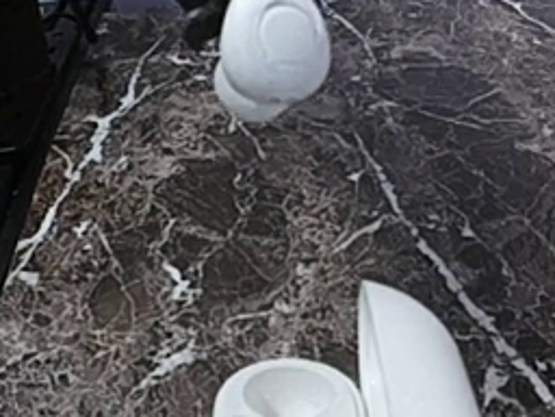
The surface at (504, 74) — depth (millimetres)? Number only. 490
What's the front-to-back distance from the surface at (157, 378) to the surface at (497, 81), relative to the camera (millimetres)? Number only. 207
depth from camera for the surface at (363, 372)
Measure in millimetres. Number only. 104
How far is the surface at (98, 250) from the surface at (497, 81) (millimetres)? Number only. 290
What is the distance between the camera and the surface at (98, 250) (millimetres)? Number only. 344
